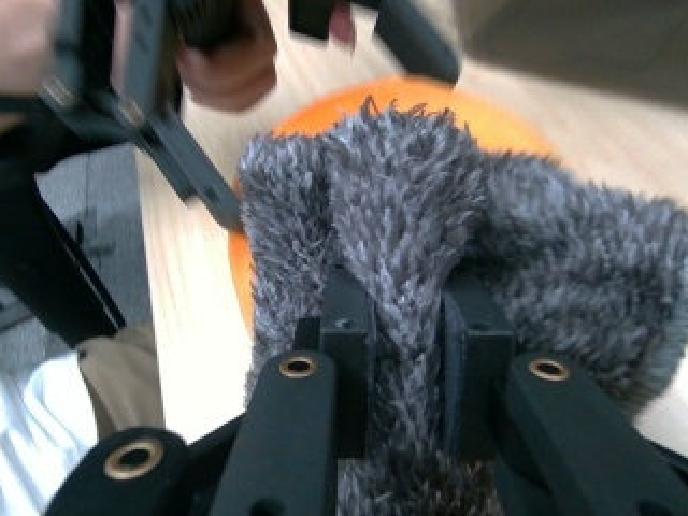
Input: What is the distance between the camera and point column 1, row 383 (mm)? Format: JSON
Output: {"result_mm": 324}
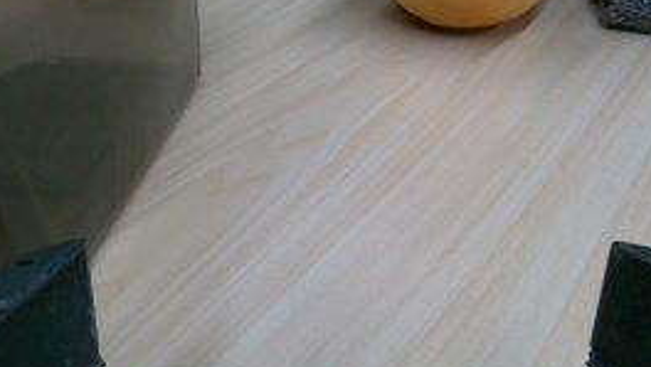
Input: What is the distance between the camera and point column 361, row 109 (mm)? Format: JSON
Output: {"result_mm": 286}
